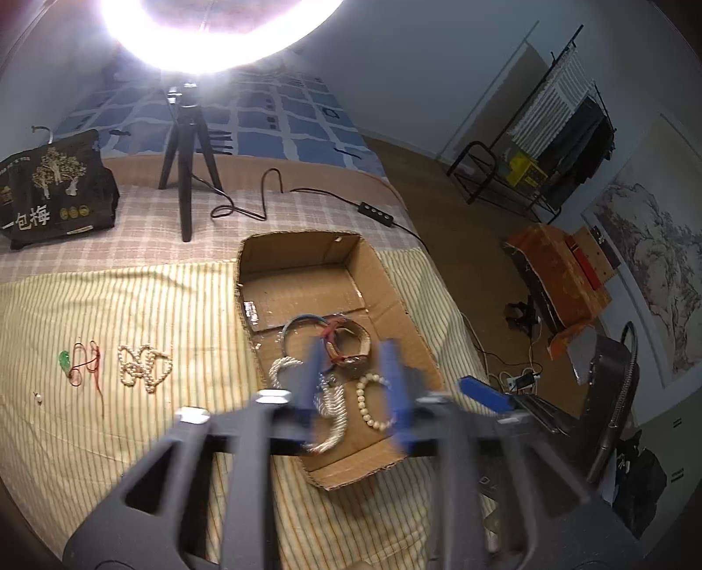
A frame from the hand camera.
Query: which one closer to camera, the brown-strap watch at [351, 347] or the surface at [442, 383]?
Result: surface at [442, 383]
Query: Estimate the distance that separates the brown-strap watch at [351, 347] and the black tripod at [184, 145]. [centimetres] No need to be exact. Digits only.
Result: 32
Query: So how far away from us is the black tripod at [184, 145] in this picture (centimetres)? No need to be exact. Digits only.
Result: 25
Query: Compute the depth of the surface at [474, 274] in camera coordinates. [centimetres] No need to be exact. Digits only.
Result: 120
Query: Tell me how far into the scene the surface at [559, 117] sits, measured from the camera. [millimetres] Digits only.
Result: 1271
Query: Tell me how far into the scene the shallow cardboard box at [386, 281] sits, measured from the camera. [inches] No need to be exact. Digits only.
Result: 13
